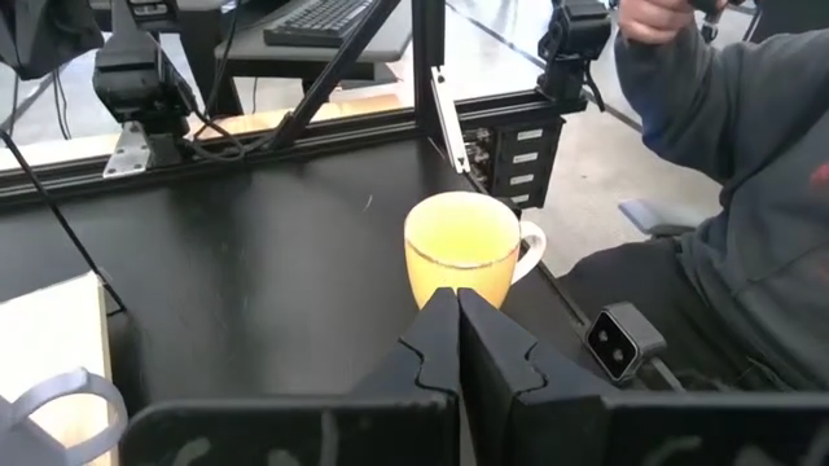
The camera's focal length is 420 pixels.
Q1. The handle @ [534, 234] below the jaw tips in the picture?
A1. No.

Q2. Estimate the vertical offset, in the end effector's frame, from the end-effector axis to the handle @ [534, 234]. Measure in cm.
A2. The gripper should go 5.9 cm down.

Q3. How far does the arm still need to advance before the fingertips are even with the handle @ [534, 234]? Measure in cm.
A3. 22.5 cm ahead.

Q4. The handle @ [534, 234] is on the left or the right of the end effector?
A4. The handle @ [534, 234]? right.

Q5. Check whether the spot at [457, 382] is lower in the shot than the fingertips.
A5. Yes.

